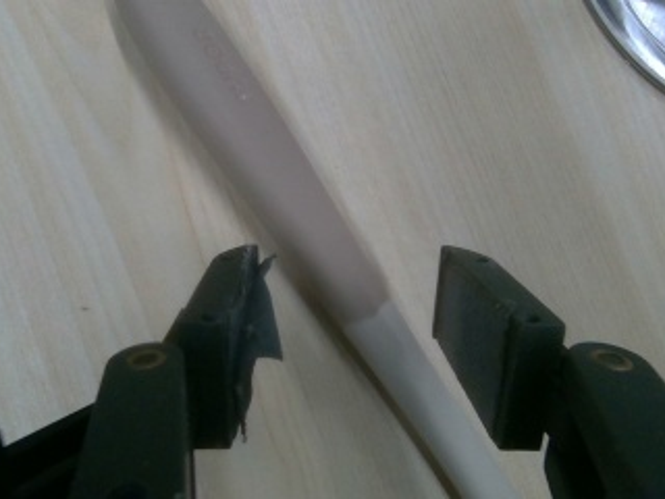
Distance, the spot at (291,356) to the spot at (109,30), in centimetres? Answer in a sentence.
The 3D distance between the spot at (291,356) and the spot at (109,30) comes to 10.7 centimeters.

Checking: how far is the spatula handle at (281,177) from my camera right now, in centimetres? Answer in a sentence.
As far as I can tell, the spatula handle at (281,177) is 12.5 centimeters from the camera.

